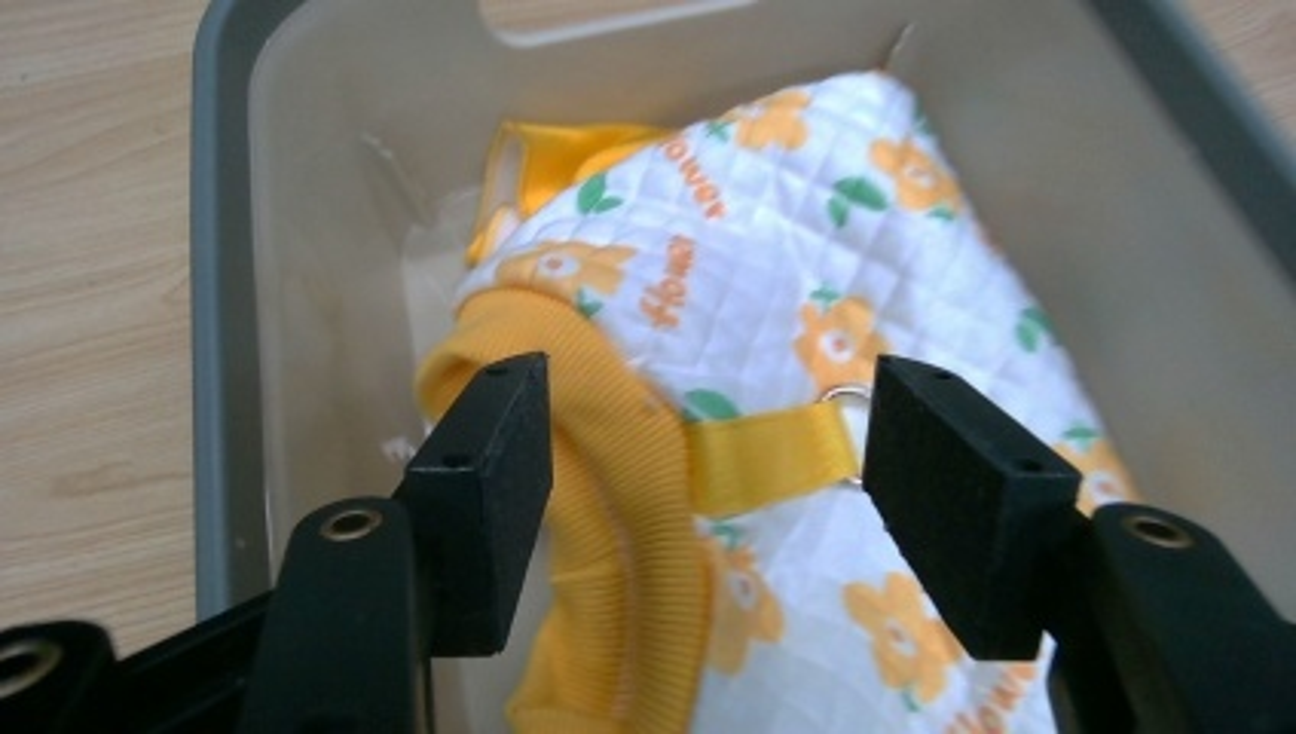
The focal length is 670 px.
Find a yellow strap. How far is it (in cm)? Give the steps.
Location: (768, 457)
Endpoints: (766, 414), (780, 499)
Apparent span = sqrt((780 - 766)^2 + (499 - 414)^2) = 86 px
True span: about 1.9 cm
Depth = focal length * true span / apparent span = 670 * 1.9 / 86 = 14.8 cm
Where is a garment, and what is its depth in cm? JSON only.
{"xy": [762, 252], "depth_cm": 17.0}
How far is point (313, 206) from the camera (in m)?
0.15
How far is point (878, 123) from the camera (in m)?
0.18
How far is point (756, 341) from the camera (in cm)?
15.5
